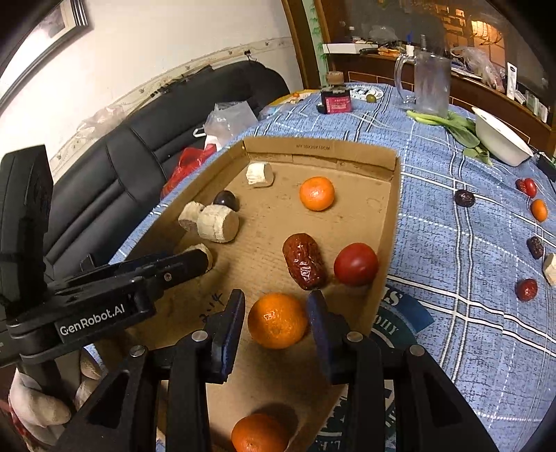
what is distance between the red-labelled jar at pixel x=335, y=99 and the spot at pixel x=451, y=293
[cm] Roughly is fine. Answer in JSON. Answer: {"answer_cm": 36}
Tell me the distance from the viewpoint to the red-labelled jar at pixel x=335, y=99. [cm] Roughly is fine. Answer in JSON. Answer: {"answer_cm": 32}
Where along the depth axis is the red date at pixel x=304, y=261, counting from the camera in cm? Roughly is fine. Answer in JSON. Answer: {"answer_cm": 15}
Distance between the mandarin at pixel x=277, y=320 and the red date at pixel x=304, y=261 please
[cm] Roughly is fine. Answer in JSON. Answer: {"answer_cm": 5}
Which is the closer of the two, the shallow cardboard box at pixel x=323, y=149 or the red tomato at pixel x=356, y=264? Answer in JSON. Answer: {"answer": "red tomato"}
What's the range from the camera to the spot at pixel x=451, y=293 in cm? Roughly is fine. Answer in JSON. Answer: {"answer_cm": 12}
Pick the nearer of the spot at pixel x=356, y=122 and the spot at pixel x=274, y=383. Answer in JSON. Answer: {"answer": "spot at pixel x=274, y=383"}
